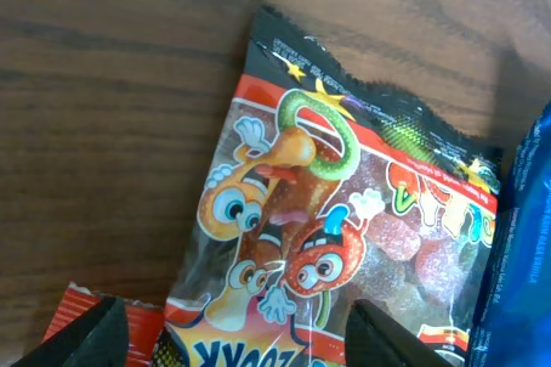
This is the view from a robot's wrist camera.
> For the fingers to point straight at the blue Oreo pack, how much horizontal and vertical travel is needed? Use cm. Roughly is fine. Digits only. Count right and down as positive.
10, 3
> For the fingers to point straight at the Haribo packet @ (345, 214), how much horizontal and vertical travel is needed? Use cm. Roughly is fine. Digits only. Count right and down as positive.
3, -1
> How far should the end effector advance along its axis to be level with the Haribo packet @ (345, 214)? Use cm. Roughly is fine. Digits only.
3
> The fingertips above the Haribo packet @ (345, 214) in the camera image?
no
